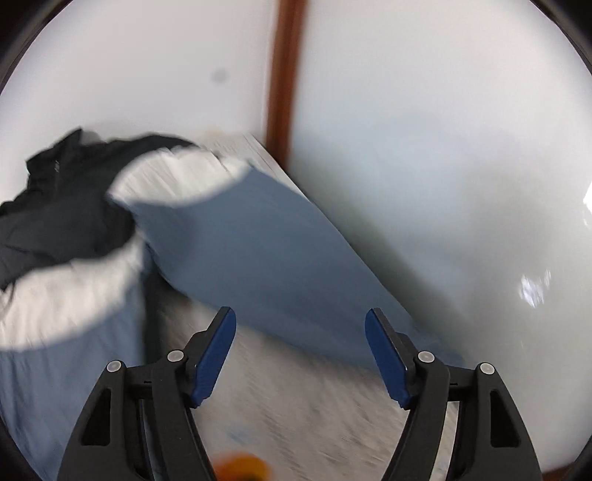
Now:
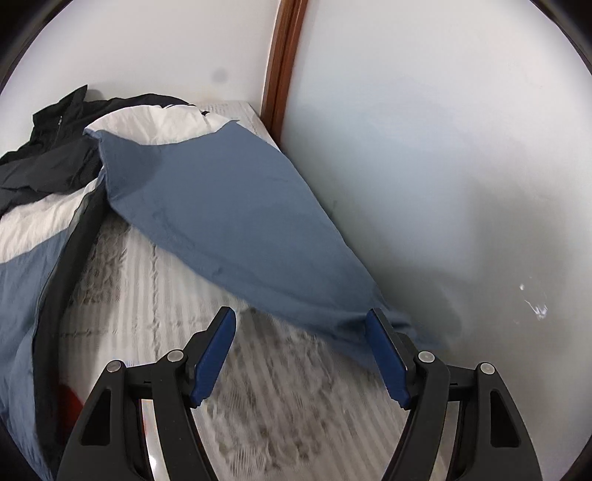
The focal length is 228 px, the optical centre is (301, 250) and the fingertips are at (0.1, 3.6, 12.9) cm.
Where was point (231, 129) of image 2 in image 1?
[255, 178]
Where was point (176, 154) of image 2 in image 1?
[207, 210]
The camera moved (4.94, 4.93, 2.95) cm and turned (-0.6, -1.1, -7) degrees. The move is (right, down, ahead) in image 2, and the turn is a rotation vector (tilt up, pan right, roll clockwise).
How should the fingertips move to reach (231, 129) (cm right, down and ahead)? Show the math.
Same point in image 1: (255, 178)
Lens distortion: too large to triangulate
Estimated depth ~ 25.2 cm
Right of the camera ~ -8.9 cm
Down from the camera ~ -15.4 cm
From the fingertips = (right, down, depth) - fingertips = (-8.9, -15.4, 25.2) - (0.1, 3.6, 12.9) = (-9.0, -19.0, 12.3) cm
If I closed now, would that point be between the fingertips? no
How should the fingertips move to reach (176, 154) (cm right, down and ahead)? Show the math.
Same point in image 1: (207, 210)
Lens distortion: too large to triangulate
Estimated depth ~ 20.7 cm
Right of the camera ~ -13.8 cm
Down from the camera ~ -10.6 cm
From the fingertips = (right, down, depth) - fingertips = (-13.8, -10.6, 20.7) - (0.1, 3.6, 12.9) = (-13.9, -14.2, 7.8) cm
If I closed now, would that point be between the fingertips? no
